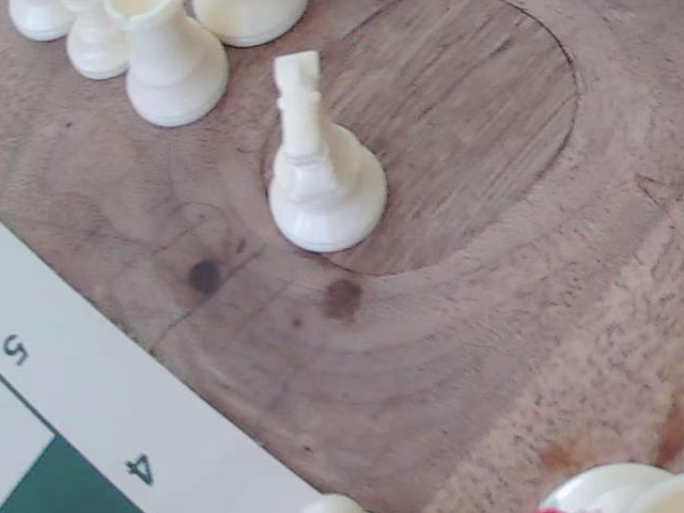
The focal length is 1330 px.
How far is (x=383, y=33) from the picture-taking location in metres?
0.263

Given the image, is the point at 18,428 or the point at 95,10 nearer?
the point at 18,428

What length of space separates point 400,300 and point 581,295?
0.033 metres

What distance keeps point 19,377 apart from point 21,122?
0.058 m

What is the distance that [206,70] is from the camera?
0.838 feet

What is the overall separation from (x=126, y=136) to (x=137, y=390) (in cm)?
5.5

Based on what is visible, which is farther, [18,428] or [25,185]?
[25,185]

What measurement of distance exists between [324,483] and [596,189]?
74 mm

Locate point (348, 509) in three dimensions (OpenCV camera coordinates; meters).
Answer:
(0.000, 0.037, 0.192)

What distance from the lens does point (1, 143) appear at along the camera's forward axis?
0.267 meters

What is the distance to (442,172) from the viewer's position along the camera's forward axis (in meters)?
0.247

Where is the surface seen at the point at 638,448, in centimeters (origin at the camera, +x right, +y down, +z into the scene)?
(5.0, 3.3, 21.8)

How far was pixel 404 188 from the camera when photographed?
0.810ft

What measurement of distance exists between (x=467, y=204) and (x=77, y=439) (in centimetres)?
8.6

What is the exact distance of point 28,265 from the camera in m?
0.253

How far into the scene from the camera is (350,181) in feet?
0.764

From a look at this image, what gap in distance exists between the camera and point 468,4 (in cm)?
26.4

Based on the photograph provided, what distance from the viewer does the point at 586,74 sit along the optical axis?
0.828ft

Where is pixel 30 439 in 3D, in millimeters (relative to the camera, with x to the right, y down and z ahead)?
(-61, 33, 236)

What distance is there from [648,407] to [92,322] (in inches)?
4.12
